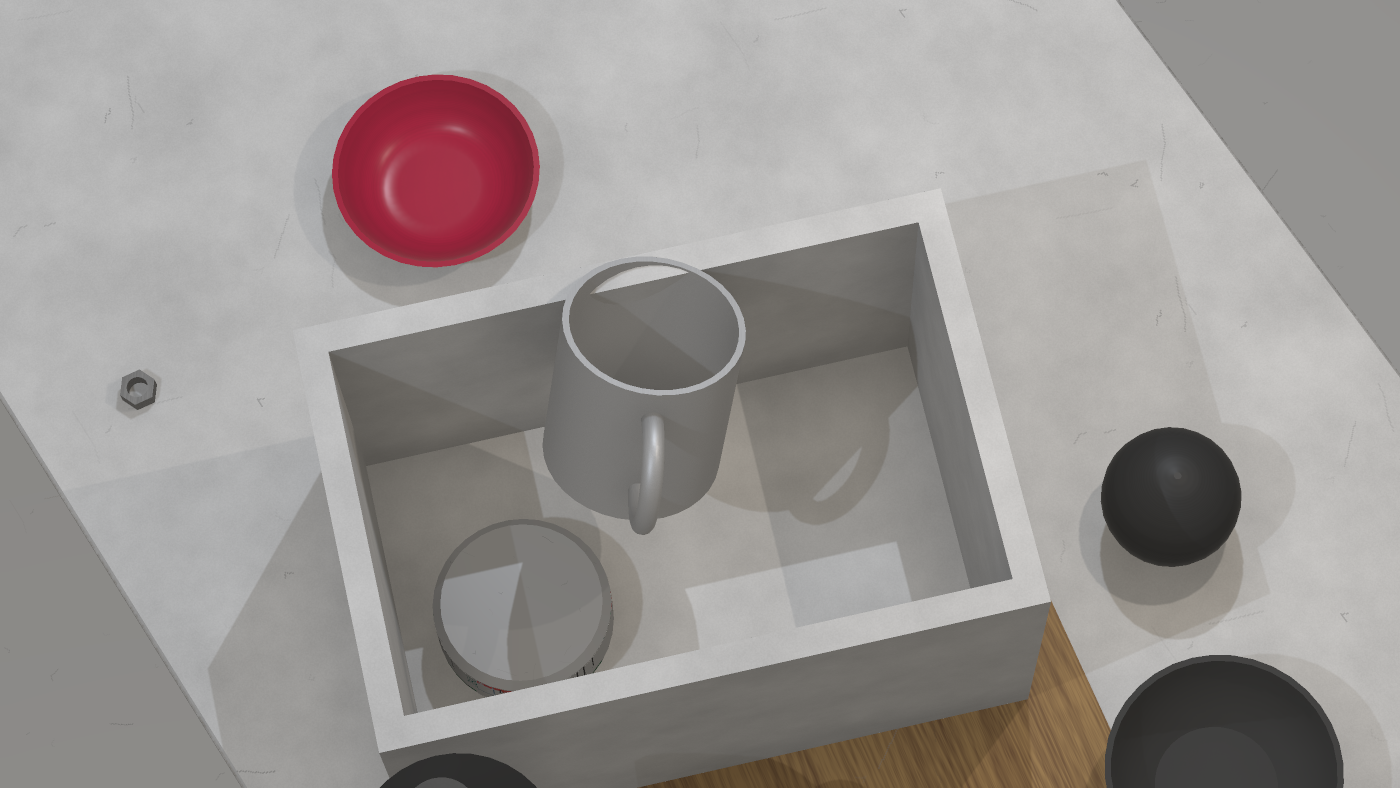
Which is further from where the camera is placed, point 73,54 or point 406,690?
point 73,54

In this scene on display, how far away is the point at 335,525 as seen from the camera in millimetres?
1720

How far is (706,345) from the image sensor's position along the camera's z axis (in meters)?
1.779

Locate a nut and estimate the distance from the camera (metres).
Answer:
(133, 380), 1.920 metres

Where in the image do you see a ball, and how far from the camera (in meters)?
(1171,497), 1.827 meters

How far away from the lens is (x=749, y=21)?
1.982m

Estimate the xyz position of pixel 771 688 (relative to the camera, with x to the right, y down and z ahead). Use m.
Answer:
(0.032, 0.131, 1.734)

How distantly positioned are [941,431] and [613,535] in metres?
0.169

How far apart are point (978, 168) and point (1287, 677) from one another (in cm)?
30.9

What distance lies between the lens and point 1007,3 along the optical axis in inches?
78.04

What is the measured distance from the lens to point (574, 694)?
169.3 centimetres

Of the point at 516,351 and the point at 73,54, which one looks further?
the point at 73,54

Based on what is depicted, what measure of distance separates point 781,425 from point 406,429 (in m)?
0.185

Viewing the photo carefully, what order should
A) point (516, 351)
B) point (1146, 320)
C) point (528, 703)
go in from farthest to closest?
point (1146, 320) → point (516, 351) → point (528, 703)

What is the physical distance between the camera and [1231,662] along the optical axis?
1829mm

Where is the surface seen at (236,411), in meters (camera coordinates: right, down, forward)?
(-0.228, 0.009, 1.919)

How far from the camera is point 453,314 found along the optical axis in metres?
1.752

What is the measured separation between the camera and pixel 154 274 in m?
1.944

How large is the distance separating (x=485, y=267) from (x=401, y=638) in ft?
0.650
